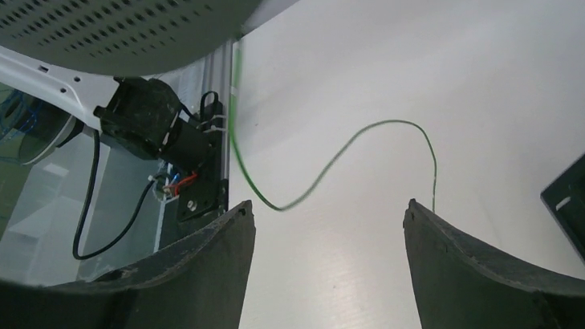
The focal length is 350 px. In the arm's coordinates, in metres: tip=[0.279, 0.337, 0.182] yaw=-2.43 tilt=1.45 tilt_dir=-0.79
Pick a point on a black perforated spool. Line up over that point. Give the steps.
Black perforated spool: pixel (109, 26)
Where the gripper would land: (441, 286)
Offset right in the picture ≈ -0.013 m
Offset up in the picture ≈ 0.020 m
Picture right, in the arm's axes = (cos(yaw), sin(yaw)) = (cos(-2.43), sin(-2.43)) = (-0.757, -0.653)
Picture up, in the arm's axes = (-sin(yaw), cos(yaw)) = (0.653, -0.757)
Move = offset right * picture right + offset up * picture up = -0.013 * (-0.757, -0.653) + 0.020 * (0.653, -0.757) = (0.023, -0.007) m
New position = tip + move = (0.279, 0.337) + (0.023, -0.007) = (0.302, 0.330) m
Distance to move = sqrt(0.023^2 + (-0.007)^2) = 0.024 m
Lined up already (within 0.02 m)? 0.024 >= 0.02, so no
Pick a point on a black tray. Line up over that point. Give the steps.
Black tray: pixel (584, 197)
Where the gripper would land: (441, 286)
Offset right in the picture ≈ 0.109 m
Offset up in the picture ≈ 0.035 m
Picture right, in the arm's axes = (cos(yaw), sin(yaw)) = (cos(-2.43), sin(-2.43)) = (-0.757, -0.653)
Picture up, in the arm's axes = (-sin(yaw), cos(yaw)) = (0.653, -0.757)
Move = offset right * picture right + offset up * picture up = 0.109 * (-0.757, -0.653) + 0.035 * (0.653, -0.757) = (-0.060, -0.098) m
New position = tip + move = (0.279, 0.337) + (-0.060, -0.098) = (0.219, 0.239) m
Distance to move = sqrt((-0.060)^2 + (-0.098)^2) = 0.115 m
Lined up already (within 0.02 m)? 0.115 >= 0.02, so no
